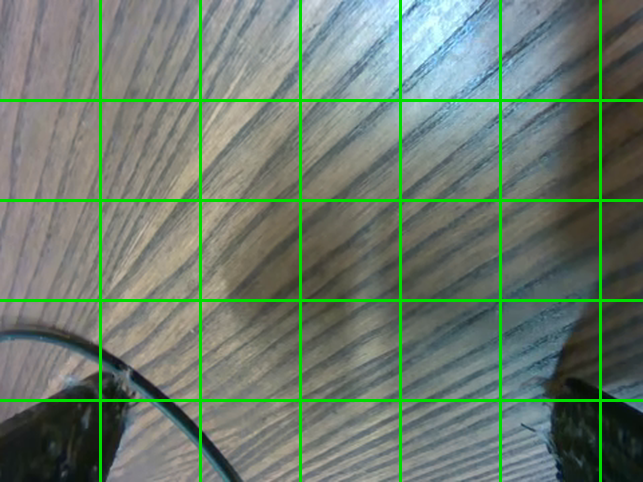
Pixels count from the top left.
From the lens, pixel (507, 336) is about 97 millimetres away.
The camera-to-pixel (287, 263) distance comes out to 115 millimetres.
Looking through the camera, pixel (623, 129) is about 71 millimetres away.
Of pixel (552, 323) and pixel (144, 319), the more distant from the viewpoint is pixel (144, 319).
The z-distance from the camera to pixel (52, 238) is 155 millimetres.
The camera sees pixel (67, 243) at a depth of 152 millimetres.
